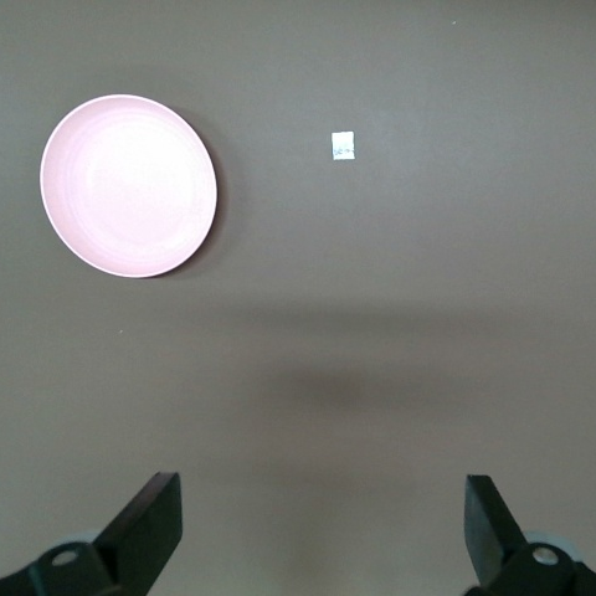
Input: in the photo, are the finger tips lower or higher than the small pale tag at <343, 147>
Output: lower
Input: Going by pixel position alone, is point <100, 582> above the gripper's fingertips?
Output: no
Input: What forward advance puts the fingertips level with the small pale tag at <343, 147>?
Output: 39.9 cm
